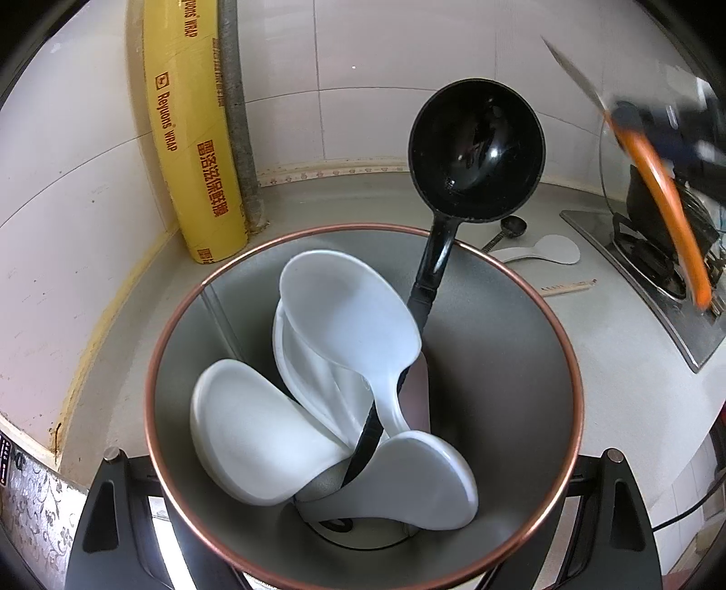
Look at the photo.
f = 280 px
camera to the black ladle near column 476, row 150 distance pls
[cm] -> 7.1 centimetres
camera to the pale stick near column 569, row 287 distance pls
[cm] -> 26.7 centimetres
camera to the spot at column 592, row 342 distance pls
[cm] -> 21.1 centimetres
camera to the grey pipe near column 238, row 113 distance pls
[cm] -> 25.4 centimetres
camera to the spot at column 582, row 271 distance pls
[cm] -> 29.6 centimetres
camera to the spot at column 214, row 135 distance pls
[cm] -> 22.7 centimetres
